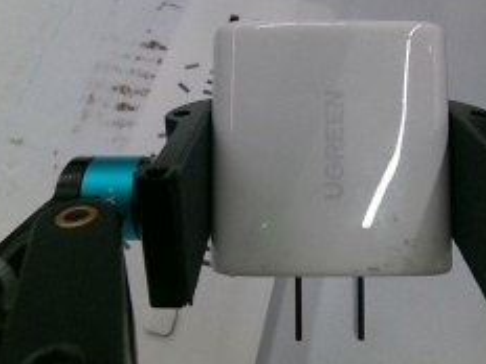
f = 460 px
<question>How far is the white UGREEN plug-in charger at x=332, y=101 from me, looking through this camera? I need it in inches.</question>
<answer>approx. 3.4 in</answer>
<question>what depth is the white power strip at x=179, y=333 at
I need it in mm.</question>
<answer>approx. 190 mm</answer>
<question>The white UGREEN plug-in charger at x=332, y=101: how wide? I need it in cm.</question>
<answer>approx. 4.6 cm</answer>
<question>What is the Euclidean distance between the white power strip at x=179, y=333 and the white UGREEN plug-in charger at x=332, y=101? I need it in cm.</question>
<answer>approx. 14.8 cm</answer>
